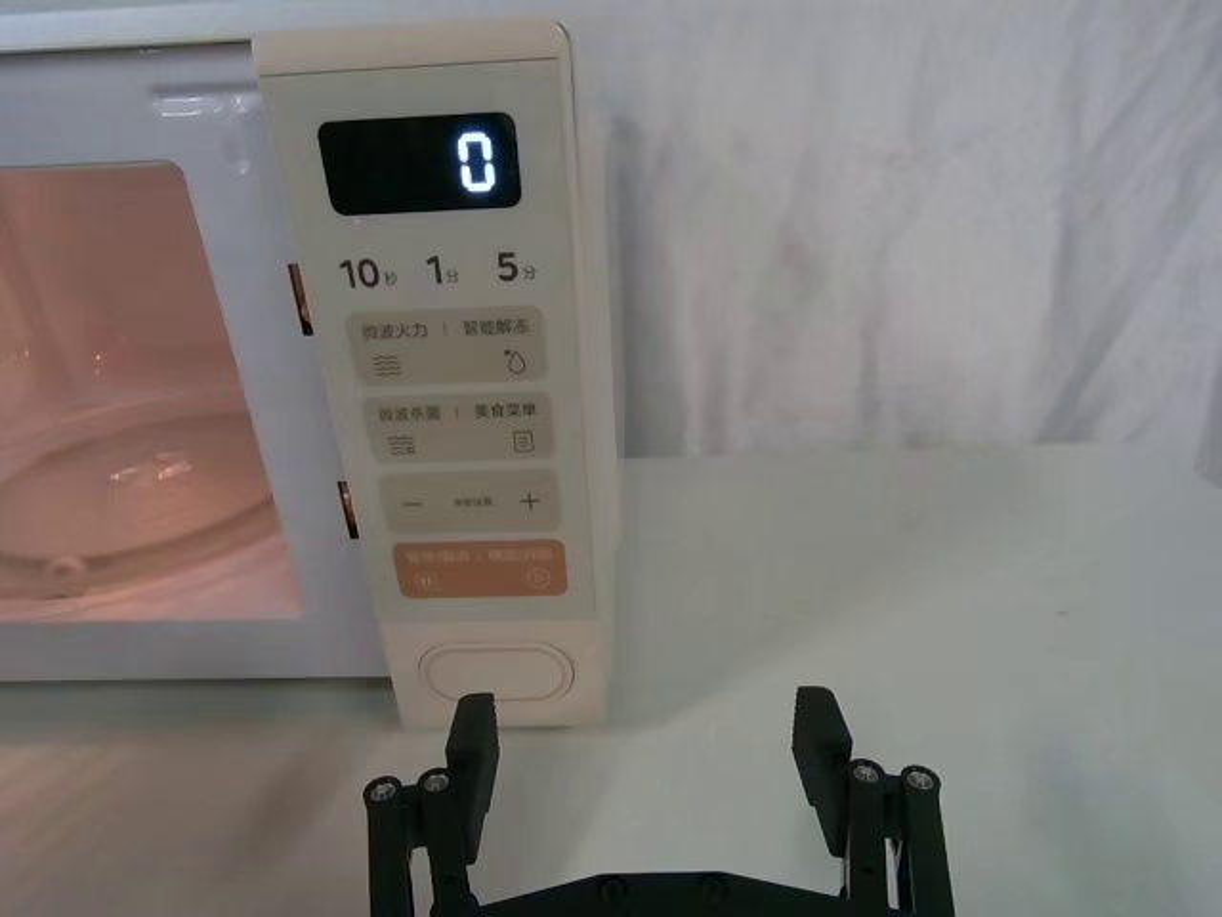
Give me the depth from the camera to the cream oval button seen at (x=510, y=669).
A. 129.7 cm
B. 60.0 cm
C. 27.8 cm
C. 27.8 cm

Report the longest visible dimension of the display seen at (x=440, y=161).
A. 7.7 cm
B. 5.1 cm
B. 5.1 cm

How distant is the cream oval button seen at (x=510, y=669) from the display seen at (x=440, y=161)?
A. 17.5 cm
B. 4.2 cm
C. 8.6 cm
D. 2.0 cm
A. 17.5 cm

